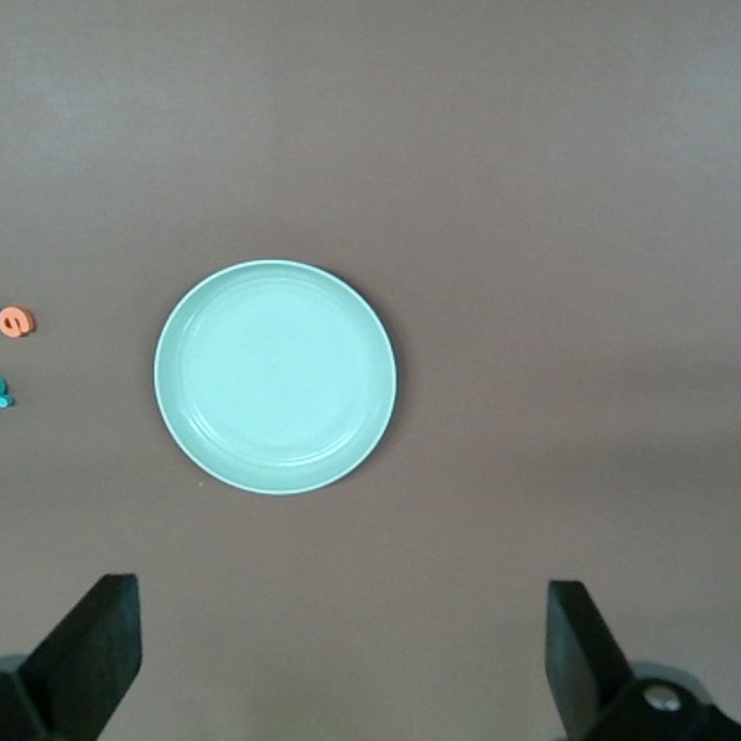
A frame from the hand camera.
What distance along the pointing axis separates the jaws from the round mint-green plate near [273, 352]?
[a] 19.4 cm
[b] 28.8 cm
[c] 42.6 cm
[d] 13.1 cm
[c]
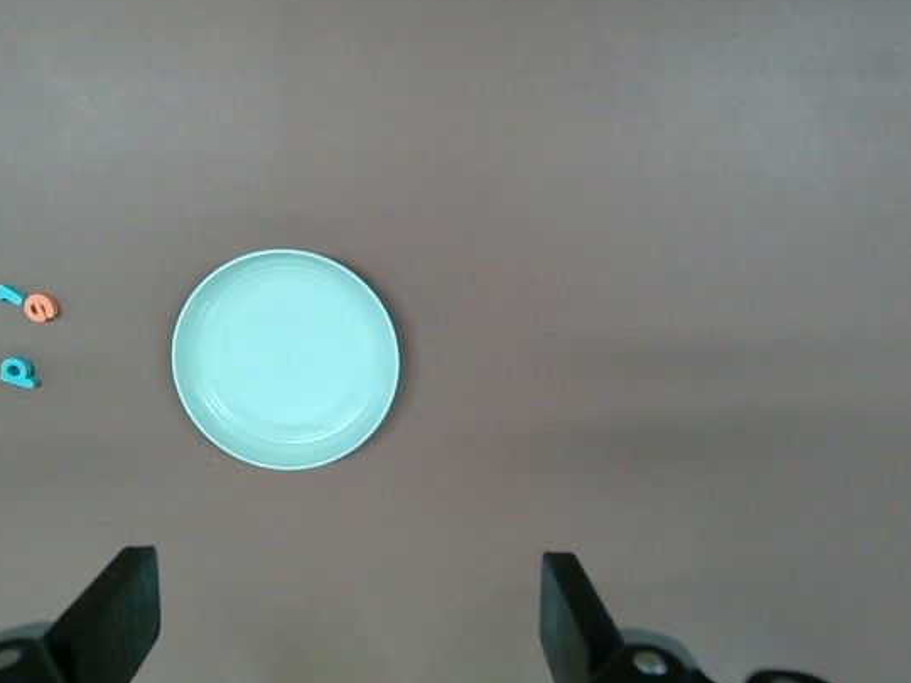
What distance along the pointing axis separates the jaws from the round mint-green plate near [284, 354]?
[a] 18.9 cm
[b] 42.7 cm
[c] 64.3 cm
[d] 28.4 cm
[b]
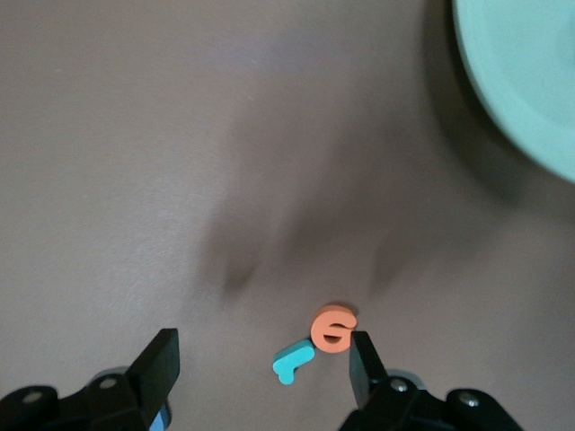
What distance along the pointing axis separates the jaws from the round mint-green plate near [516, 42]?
2.6 cm
